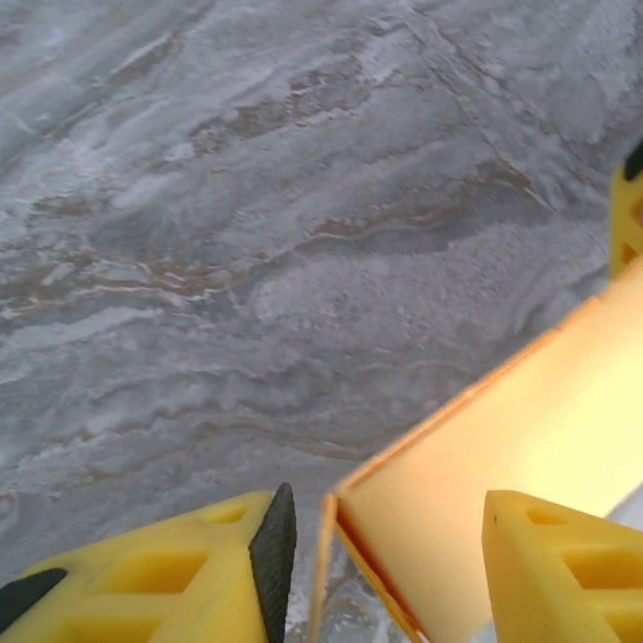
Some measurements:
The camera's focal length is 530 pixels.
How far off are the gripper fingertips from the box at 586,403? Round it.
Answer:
about 2 inches
